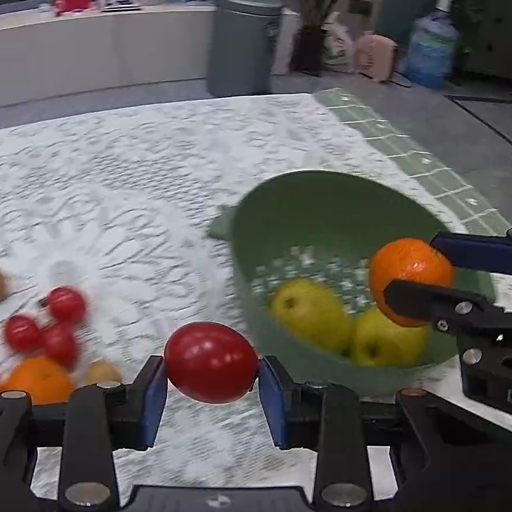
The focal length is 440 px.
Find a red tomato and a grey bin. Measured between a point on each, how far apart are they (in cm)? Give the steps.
Red tomato: pixel (210, 362), depth ≈ 14.0 cm
Grey bin: pixel (246, 29), depth ≈ 138.3 cm
Offset in the image plane ≈ 86.2 cm
Depth offset = 138.3 - 14.0 = 124.3 cm
Straight-line distance = sqrt(offset in the image plane^2 + depth offset^2) = sqrt(86.2^2 + 124.3^2) = 151.3 cm
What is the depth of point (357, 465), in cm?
6.8
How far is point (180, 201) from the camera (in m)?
0.443
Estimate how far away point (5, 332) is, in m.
0.285
